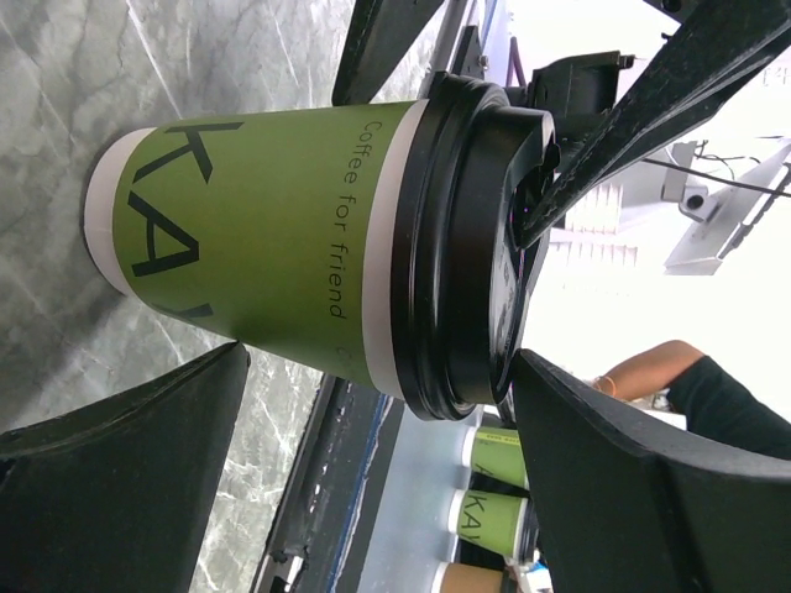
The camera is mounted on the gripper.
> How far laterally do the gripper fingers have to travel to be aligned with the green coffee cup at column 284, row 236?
left: 19 mm
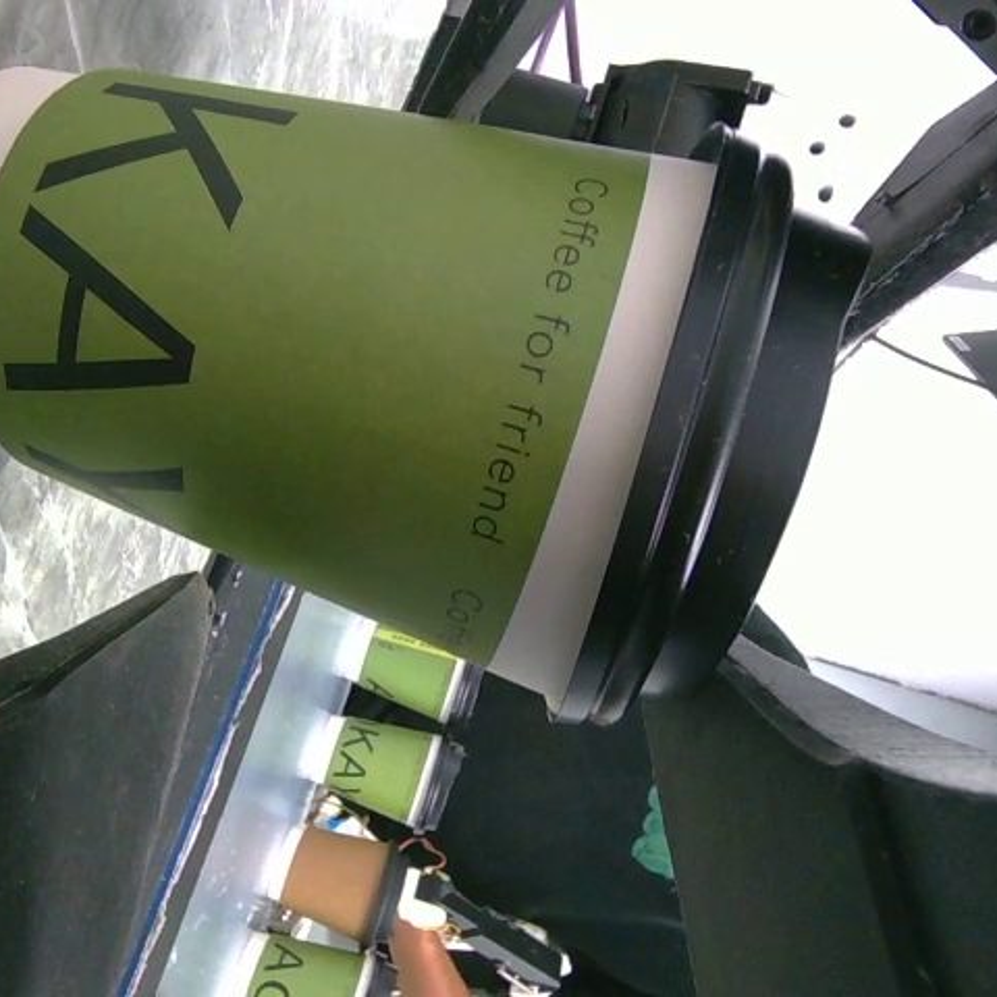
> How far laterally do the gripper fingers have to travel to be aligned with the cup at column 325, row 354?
left: 8 mm
